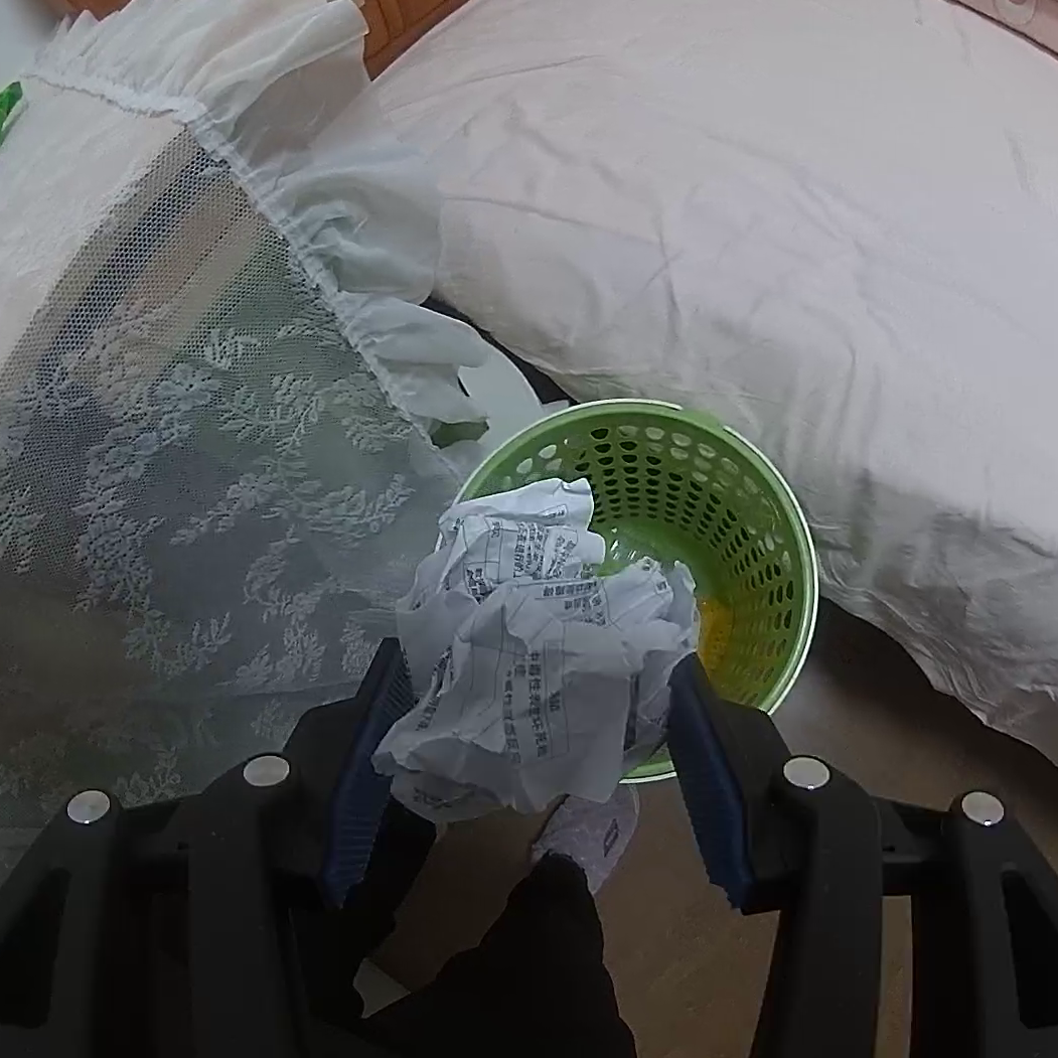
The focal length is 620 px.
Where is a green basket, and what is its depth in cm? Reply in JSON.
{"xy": [681, 488], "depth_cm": 54.3}
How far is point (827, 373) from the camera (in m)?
0.446
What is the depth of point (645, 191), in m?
0.525
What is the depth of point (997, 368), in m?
0.412
